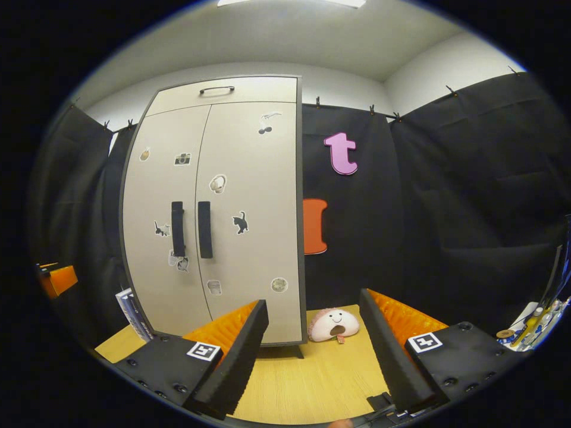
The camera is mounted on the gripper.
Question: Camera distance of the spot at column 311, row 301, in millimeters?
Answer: 1031 millimeters.

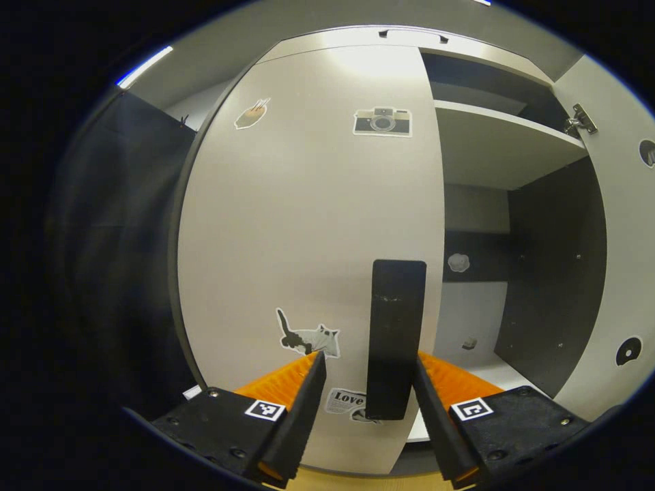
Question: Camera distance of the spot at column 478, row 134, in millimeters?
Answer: 187 millimeters.

